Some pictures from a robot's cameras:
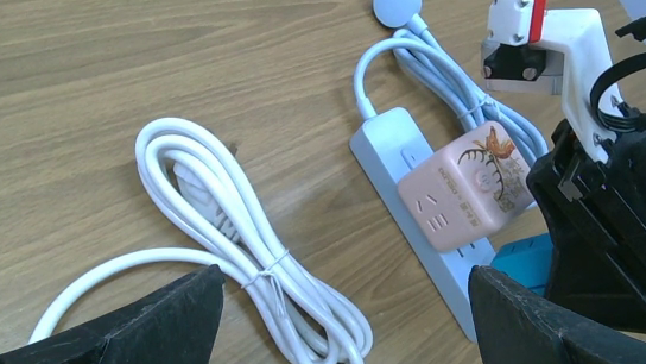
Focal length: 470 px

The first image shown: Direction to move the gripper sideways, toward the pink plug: right.
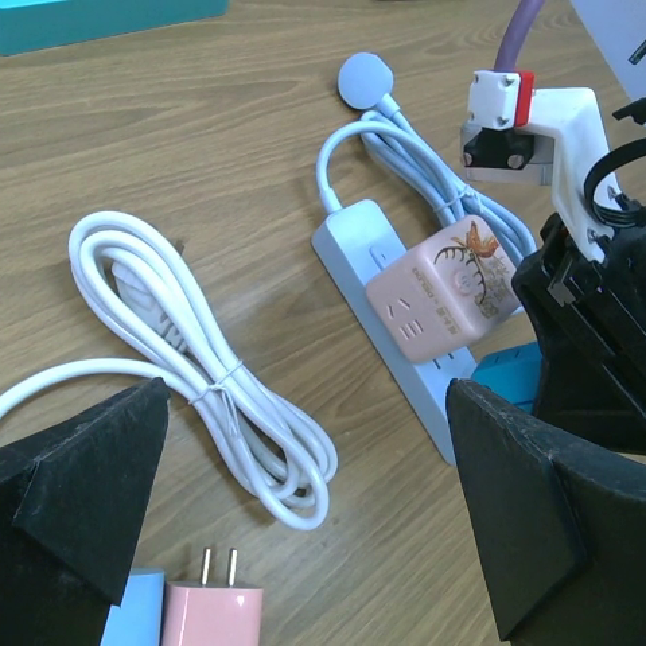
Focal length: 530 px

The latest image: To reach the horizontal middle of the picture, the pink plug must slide left.
